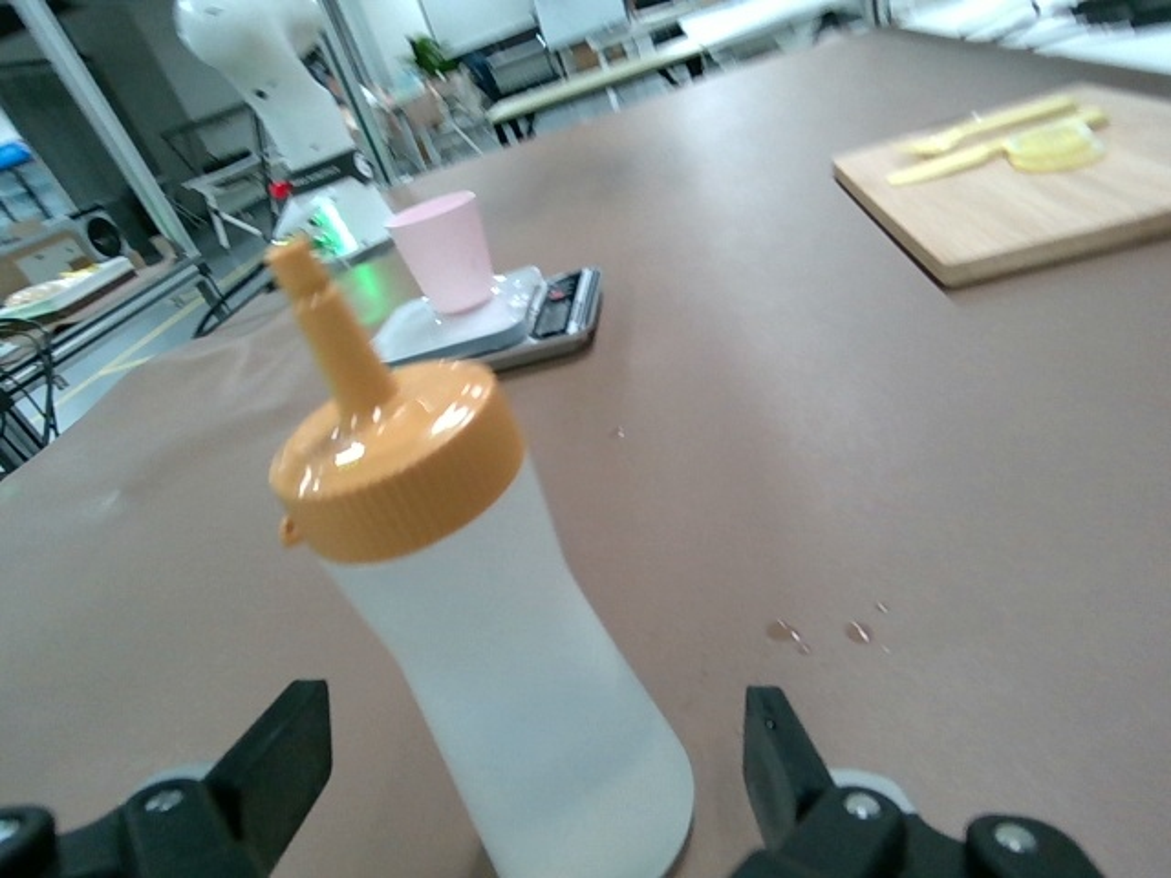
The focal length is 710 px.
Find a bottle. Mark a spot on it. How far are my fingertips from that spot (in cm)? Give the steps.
Where the fingertips would meet: pixel (543, 699), depth ≈ 16.4 cm
Bottle: pixel (405, 480), depth ≈ 13.4 cm
Ahead = object depth − fingertip depth = 13.4 − 16.4 = -3.0 cm
Right of the fingertips ≈ -2.4 cm
Down from the fingertips ≈ -5.3 cm
Distance = √(ahead² + right² + down²) = √((-3.0)² + (-2.4)² + (-5.3)²) = 6.5 cm
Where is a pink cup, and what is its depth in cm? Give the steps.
Pixel: (436, 233)
Opposite edges: (427, 202), (463, 310)
Apparent span = √((463 − 427)² + (310 − 202)²) = 114 px
True span ≈ 9.2 cm
Distance = focal length × true span ÷ apparent span = 710 × 9.2 ÷ 114 = 57.3 cm
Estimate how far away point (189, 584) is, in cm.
43.9
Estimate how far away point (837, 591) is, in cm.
28.0
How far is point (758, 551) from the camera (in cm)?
31.2
